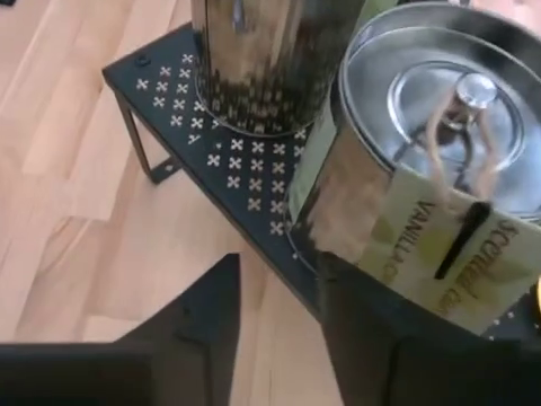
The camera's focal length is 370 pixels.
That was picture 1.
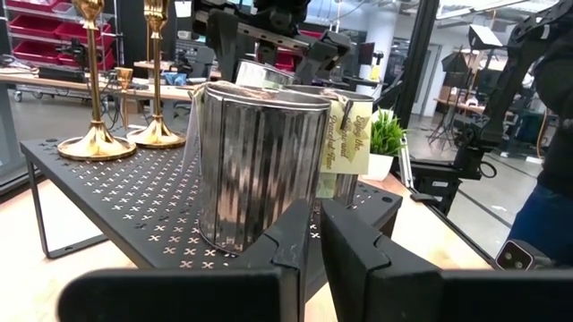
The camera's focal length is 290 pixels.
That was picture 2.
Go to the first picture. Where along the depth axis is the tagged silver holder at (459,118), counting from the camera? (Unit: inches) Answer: 4.1 in
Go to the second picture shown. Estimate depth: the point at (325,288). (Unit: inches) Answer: 13.3 in
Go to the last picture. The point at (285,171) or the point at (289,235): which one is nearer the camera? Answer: the point at (289,235)
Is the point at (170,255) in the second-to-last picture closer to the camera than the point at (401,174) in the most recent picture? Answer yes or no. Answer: yes
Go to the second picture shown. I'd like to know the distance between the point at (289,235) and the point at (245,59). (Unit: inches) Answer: 11.0 in
